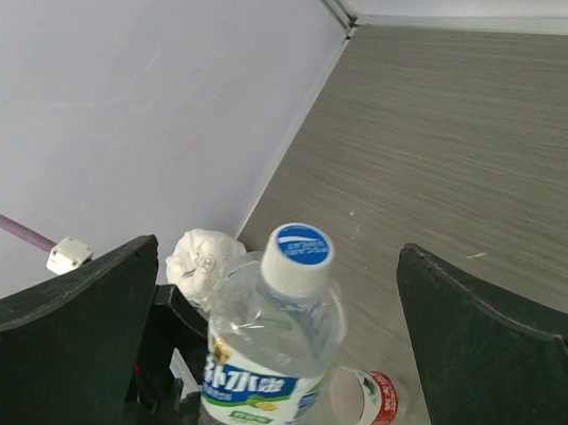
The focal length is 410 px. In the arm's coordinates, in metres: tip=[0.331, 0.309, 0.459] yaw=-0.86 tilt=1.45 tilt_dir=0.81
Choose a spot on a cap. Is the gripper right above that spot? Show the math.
Cap: at (298, 254)
Where the gripper would land: (531, 381)
Offset right in the picture ≈ -0.011 m
Offset up in the picture ≈ 0.011 m
Picture right, in the arm's axes = (cos(yaw), sin(yaw)) = (cos(-0.86), sin(-0.86)) = (0.652, -0.758)
Picture up, in the arm's axes = (-sin(yaw), cos(yaw)) = (0.758, 0.652)
Move = offset right × picture right + offset up × picture up = -0.011 × (0.652, -0.758) + 0.011 × (0.758, 0.652) = (0.001, 0.016) m
New position = tip + move = (0.331, 0.309) + (0.001, 0.016) = (0.332, 0.325) m
Distance to move = √(0.001² + 0.016²) = 0.016 m
Lined up (within 0.02 m)? 0.016 < 0.02, so yes
